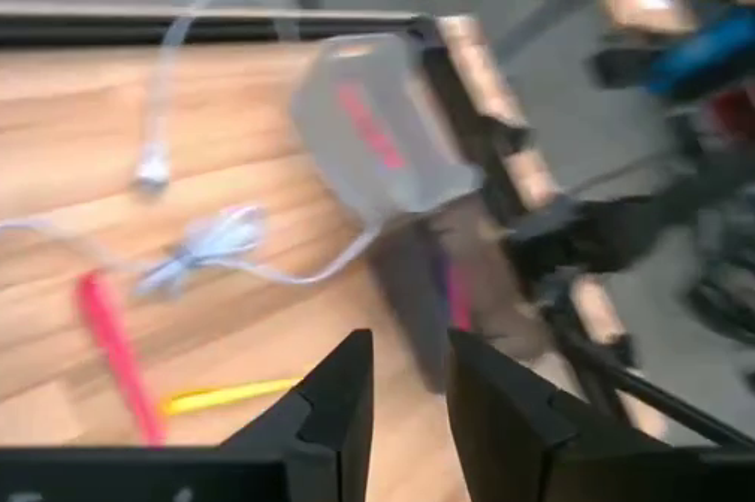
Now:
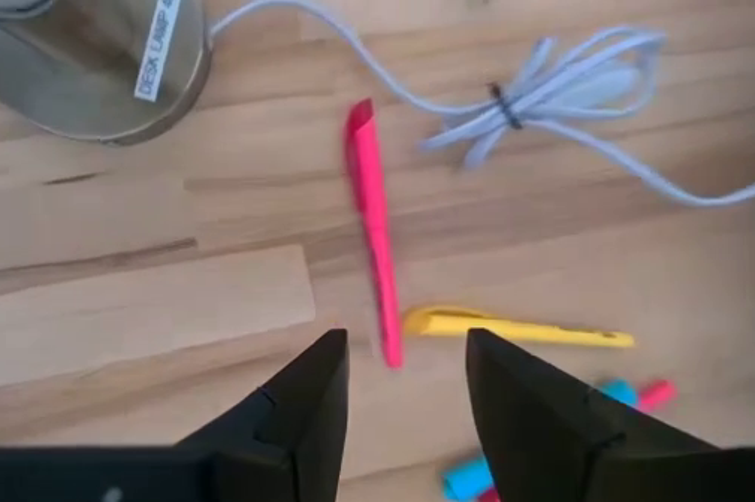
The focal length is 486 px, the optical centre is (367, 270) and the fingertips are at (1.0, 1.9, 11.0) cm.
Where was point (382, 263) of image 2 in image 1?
[127, 374]
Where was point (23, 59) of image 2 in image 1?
out of view
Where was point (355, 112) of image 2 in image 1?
[85, 280]
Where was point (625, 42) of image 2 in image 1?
[239, 211]
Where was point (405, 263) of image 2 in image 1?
[145, 372]
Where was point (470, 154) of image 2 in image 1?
[169, 291]
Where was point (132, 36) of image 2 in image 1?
out of view
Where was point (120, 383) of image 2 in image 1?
out of view
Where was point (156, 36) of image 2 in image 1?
out of view
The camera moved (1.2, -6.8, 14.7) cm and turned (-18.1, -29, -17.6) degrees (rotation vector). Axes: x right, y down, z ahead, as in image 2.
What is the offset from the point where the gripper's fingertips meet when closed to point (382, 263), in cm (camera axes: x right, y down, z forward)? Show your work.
Same point in image 1: (127, 374)
Lens distortion: small
Without the rotation = (127, 374) rotated by (18.1, 29, 17.6) degrees = (393, 182)
Disparity in y = 182 - 263 = -81 px
Pixels from centre = 182 - 270 = -88 px
Depth = (focal length * move down - pixels from centre * move ahead) / disparity = (486 * (-6.8) - (-88) * 14.7) / (-81) = (-3304.8 - (-1293.6)) / (-81) = -2011.2 / (-81) = 24.8 cm
Right of the camera = (x - centre x) * depth / focal length = (382 - 367) * 24.8 / 486 = 0.8 cm
Down from the camera = (y - centre y) * depth / focal length = (263 - 270) * 24.8 / 486 = -0.4 cm
From the fingertips = (right, down, depth) - fingertips = (0.8, -0.4, 24.8) - (1.0, 1.9, 11.0) = (-0.2, -2.3, 13.8) cm
Between the fingers? no
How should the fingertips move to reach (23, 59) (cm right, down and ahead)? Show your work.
Same point in image 1: out of view, so can't triangulate
Estimated depth: about 20.0 cm
Right of the camera: about -14.4 cm
Down from the camera: about -8.8 cm
From the fingertips = (right, down, depth) - fingertips = (-14.4, -8.8, 20.0) - (1.0, 1.9, 11.0) = (-15.4, -10.7, 9.0) cm
Between the fingers? no
